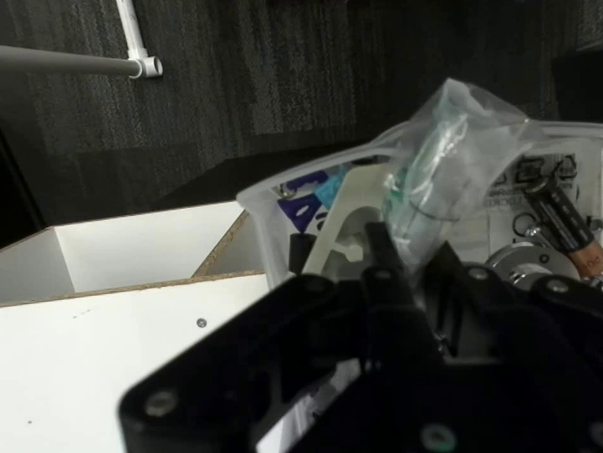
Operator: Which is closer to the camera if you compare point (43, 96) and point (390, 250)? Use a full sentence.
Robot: Of the two, point (43, 96) and point (390, 250), the one nearest the camera is point (390, 250).
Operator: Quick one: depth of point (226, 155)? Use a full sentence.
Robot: The distance from the camera to point (226, 155) is 1133 millimetres.
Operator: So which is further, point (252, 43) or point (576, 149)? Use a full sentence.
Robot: Between point (576, 149) and point (252, 43), the one that lies farther from the camera is point (252, 43).
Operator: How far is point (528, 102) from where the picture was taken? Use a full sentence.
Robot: The distance between the lens and point (528, 102) is 1049 millimetres.
